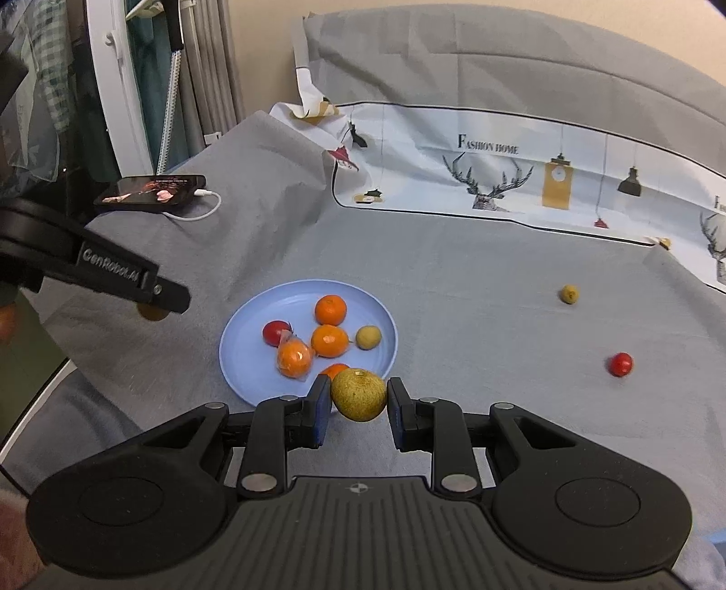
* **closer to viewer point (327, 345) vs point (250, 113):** Point (327, 345)
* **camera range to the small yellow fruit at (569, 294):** 420 mm
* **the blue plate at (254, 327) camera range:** 401 mm
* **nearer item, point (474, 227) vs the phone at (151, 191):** The phone at (151, 191)
